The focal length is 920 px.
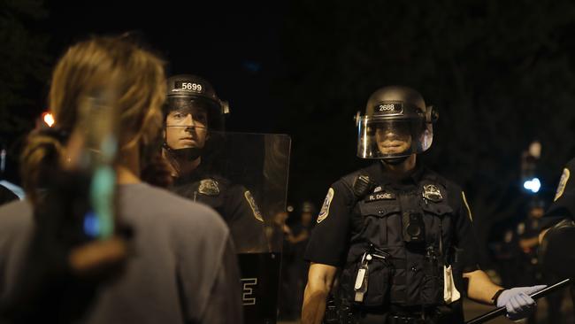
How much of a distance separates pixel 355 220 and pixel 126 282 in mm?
3270

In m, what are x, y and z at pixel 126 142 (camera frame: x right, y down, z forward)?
(-0.36, -0.04, 2.07)

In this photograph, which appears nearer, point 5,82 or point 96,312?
point 96,312

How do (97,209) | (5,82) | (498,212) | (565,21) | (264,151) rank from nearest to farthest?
1. (97,209)
2. (264,151)
3. (5,82)
4. (565,21)
5. (498,212)

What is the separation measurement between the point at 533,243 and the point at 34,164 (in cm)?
1309

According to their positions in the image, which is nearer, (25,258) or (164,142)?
(25,258)

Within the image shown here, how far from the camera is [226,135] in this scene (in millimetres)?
4637

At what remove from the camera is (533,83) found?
31141 millimetres

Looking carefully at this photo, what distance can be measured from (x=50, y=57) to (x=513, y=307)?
1100cm

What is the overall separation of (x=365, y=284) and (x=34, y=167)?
123 inches

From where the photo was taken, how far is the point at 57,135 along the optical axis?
203cm

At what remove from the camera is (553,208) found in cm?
506

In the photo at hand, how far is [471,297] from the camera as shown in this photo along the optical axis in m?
5.12

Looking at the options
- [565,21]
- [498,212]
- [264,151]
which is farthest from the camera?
[498,212]

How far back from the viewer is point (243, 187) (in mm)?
4586

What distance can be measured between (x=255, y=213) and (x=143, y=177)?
226 cm

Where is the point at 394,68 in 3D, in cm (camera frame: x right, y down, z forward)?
(351, -307, 3030)

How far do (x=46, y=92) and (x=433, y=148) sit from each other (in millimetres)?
29468

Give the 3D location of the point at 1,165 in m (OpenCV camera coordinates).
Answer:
(-3.51, 0.05, 11.29)

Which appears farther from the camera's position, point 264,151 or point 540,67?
point 540,67

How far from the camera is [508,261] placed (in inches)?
601

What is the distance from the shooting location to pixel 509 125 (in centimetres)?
3177

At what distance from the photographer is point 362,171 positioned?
5.30 metres
